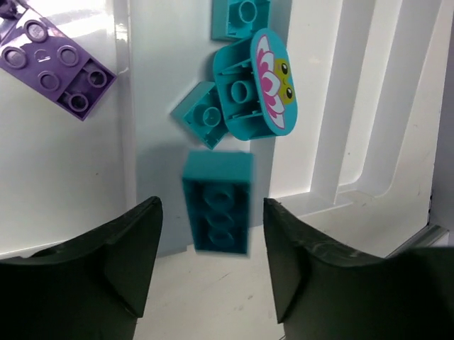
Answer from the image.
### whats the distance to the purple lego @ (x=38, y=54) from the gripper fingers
4.4 inches in a straight line.

